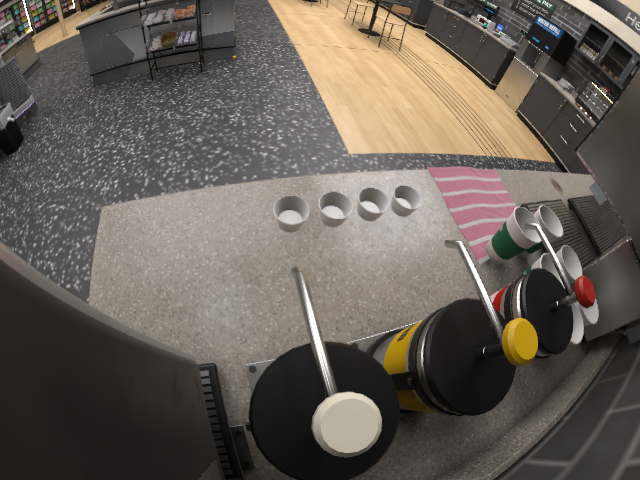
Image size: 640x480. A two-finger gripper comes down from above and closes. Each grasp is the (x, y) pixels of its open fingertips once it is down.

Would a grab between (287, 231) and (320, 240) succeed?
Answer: No

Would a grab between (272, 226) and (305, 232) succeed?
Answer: Yes

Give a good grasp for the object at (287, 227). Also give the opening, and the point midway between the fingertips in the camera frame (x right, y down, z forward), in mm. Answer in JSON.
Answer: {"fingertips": [[287, 218], [289, 243]], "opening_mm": 57, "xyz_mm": [-60, -18, 519]}

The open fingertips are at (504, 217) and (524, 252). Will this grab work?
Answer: Yes

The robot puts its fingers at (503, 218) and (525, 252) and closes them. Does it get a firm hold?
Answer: Yes

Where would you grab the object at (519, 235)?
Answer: [[502, 221], [528, 252]]

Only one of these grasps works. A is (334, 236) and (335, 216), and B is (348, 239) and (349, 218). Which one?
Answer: A

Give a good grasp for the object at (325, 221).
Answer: [[328, 235], [330, 215]]

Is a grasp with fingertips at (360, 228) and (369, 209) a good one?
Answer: Yes

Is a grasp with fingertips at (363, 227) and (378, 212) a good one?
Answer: No

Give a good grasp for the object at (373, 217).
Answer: [[369, 230], [372, 209]]

